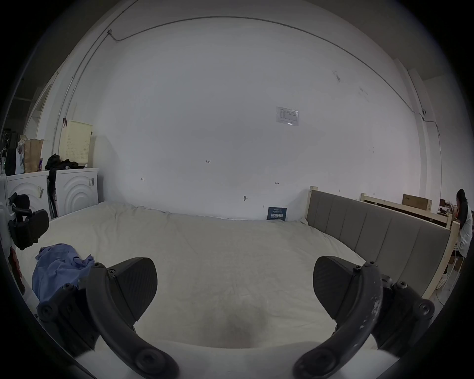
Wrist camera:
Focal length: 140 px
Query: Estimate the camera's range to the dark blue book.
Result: 124.3 cm
